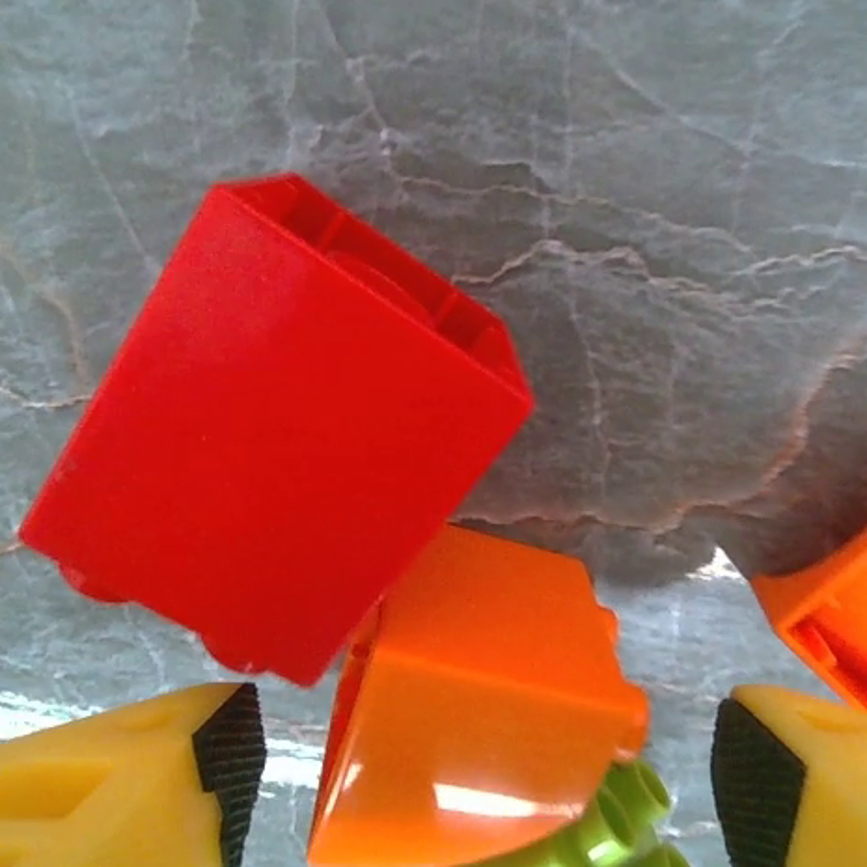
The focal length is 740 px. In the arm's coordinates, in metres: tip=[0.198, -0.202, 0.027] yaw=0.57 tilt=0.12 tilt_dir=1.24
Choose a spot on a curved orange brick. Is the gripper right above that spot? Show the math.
Curved orange brick: at (478, 715)
Going straight down, the gripper lands at: (486, 718)
Offset right in the picture ~ -0.002 m
Offset up in the picture ~ 0.012 m
Picture right, in the arm's axes = (cos(yaw), sin(yaw)) = (cos(0.57), sin(0.57)) = (0.842, 0.540)
Picture up, in the arm's axes = (-sin(yaw), cos(yaw)) = (-0.540, 0.842)
Move = offset right * picture right + offset up * picture up = -0.002 * (0.842, 0.540) + 0.012 * (-0.540, 0.842) = (-0.008, 0.009) m
New position = tip + move = (0.198, -0.202) + (-0.008, 0.009) = (0.190, -0.193) m
Length of the move = sqrt((-0.008)**2 + 0.009**2) = 0.012 m
Lined up (within 0.02 m)? 0.012 < 0.02, so yes
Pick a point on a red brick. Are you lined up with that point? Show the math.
Red brick: at (273, 418)
Going straight down, the gripper lands at: (486, 718)
Offset right in the picture ~ -0.018 m
Offset up in the picture ~ 0.046 m
Picture right, in the arm's axes = (cos(yaw), sin(yaw)) = (cos(0.57), sin(0.57)) = (0.842, 0.540)
Picture up, in the arm's axes = (-sin(yaw), cos(yaw)) = (-0.540, 0.842)
Move = offset right * picture right + offset up * picture up = -0.018 * (0.842, 0.540) + 0.046 * (-0.540, 0.842) = (-0.040, 0.029) m
New position = tip + move = (0.198, -0.202) + (-0.040, 0.029) = (0.158, -0.173) m
Length of the move = sqrt((-0.040)**2 + 0.029**2) = 0.049 m
Lined up (within 0.02 m)? 0.049 >= 0.02, so no
